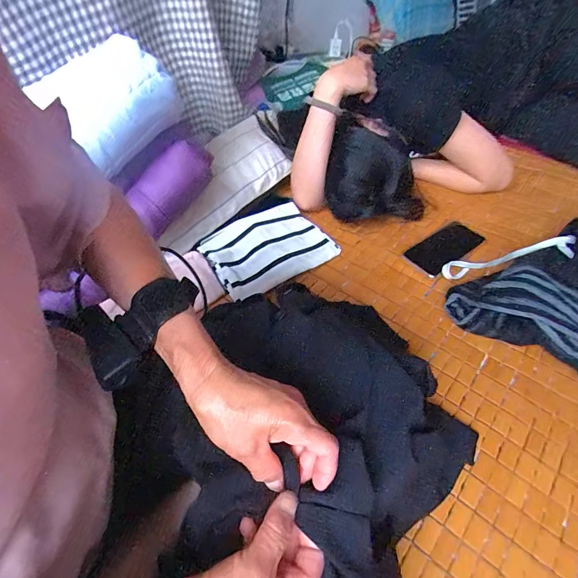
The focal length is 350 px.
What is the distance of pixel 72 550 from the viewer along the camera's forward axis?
0.801ft

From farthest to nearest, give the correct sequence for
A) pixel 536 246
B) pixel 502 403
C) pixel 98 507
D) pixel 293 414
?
pixel 536 246 > pixel 502 403 > pixel 98 507 > pixel 293 414

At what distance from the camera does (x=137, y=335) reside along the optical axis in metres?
0.291

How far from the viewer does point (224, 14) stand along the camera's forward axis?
800mm

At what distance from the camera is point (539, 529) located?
386 millimetres

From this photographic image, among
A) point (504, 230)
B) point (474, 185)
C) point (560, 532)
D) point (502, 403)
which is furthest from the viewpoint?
point (474, 185)

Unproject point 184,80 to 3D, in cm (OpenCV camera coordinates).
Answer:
(-23.9, -47.9, 81.0)

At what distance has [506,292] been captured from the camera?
0.512 metres

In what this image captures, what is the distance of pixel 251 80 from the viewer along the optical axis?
0.932 meters

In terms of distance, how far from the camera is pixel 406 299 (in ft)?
1.974

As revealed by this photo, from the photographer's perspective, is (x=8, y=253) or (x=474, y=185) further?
(x=474, y=185)

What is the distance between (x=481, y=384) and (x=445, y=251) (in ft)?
0.829

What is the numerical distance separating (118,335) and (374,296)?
1.395 feet

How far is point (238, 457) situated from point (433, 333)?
15.83 inches

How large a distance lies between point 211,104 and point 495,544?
3.083 feet

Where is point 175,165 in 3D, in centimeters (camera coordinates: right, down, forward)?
(-19.3, -21.0, 60.0)

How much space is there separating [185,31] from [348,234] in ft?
1.741

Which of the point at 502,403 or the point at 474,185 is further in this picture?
the point at 474,185

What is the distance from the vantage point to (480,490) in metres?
0.406

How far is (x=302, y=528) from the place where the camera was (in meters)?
0.261

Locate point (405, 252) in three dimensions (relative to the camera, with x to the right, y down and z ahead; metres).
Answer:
(0.219, -0.068, 0.660)

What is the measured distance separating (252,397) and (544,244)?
23.97 inches

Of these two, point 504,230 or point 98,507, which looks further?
point 504,230
